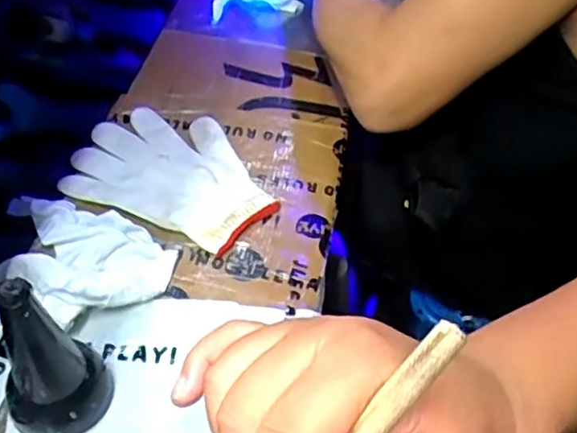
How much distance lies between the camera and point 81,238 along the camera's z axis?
1.803 ft

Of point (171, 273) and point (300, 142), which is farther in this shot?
point (300, 142)

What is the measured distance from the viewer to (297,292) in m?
0.55

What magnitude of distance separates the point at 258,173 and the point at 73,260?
190mm

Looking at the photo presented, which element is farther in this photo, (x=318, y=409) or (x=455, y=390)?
(x=455, y=390)

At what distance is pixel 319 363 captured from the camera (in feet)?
0.69

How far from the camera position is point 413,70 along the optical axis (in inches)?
21.59

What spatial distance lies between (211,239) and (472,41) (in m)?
0.29

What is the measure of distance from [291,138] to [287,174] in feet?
0.17

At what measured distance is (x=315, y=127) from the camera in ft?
2.22

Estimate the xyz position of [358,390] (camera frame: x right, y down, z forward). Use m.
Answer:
(0.022, 0.055, 0.202)

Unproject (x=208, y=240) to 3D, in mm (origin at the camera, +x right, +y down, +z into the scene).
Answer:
(-70, 21, 566)

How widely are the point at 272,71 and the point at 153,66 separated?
5.29 inches

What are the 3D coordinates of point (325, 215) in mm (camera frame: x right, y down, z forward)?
(35, -1, 614)

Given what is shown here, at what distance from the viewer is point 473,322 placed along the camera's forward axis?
2.668ft

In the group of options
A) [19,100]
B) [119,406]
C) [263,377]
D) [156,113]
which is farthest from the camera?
[19,100]

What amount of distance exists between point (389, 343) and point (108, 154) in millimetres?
482

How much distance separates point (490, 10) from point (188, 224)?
0.33m

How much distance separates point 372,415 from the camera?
19.8 cm

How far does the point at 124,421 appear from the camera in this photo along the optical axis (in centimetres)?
47.0

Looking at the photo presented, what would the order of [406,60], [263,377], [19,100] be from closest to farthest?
[263,377] < [406,60] < [19,100]

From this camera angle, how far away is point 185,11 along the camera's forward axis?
2.683ft

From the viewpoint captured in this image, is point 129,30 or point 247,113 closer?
point 247,113
